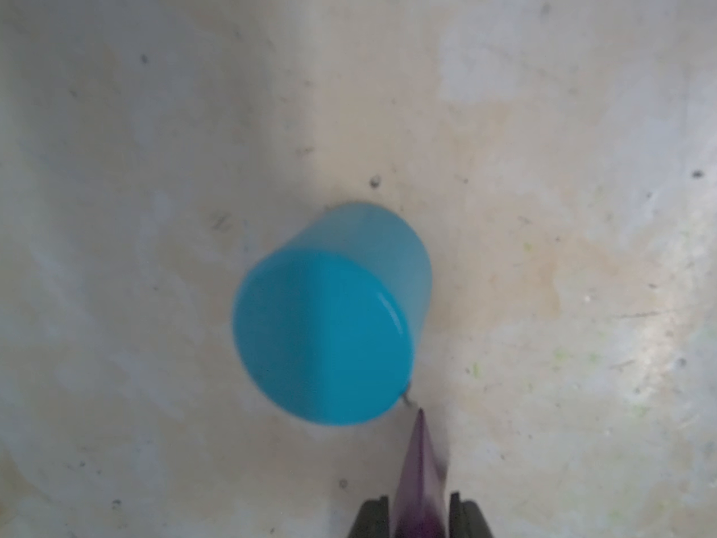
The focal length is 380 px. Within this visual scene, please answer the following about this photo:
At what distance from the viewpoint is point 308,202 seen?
0.080m

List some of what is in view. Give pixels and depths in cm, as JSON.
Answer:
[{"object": "purple wedge", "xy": [421, 466], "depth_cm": 8.3}]

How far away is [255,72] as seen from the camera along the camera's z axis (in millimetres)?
75

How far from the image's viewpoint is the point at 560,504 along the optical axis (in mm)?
90

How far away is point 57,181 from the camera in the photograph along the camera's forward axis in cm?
9.3

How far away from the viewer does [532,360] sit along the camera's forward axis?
0.079 meters

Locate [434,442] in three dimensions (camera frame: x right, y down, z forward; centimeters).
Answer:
(1.9, 4.1, 9.2)

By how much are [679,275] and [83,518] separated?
0.187 meters

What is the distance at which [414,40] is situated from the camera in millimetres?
66

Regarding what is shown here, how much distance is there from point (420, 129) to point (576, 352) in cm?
5.4

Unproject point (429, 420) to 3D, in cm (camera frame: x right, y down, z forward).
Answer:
(1.8, 3.5, 9.0)

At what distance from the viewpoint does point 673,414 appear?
0.075 metres

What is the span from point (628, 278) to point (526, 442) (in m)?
0.043

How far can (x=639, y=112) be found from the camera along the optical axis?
0.060m

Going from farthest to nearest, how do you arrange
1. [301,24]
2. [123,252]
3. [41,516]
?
[41,516] > [123,252] > [301,24]

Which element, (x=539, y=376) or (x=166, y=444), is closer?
(x=539, y=376)

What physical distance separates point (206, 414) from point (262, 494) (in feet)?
0.095
